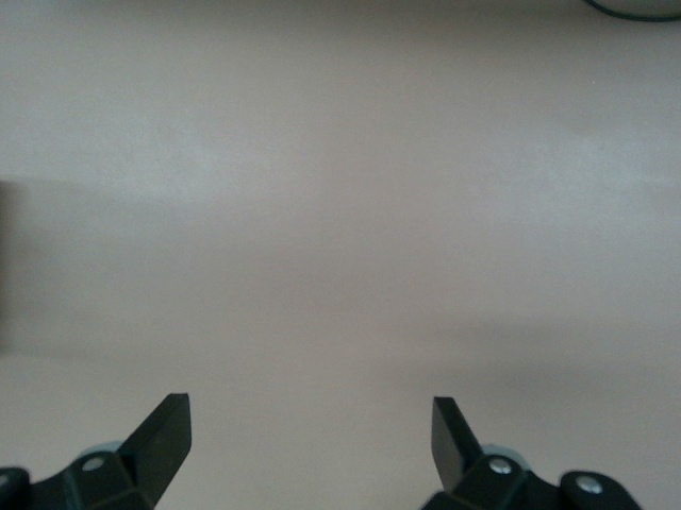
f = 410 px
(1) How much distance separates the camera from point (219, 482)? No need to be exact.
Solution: Approx. 594 mm
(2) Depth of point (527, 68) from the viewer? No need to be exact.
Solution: Approx. 557 mm
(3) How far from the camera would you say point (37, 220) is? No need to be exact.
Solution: Approx. 569 mm
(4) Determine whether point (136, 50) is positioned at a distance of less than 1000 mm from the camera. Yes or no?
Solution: Yes
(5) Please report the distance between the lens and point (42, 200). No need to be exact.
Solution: Approx. 567 mm
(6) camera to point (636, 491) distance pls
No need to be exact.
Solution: Approx. 594 mm
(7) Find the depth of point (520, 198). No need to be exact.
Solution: Approx. 570 mm
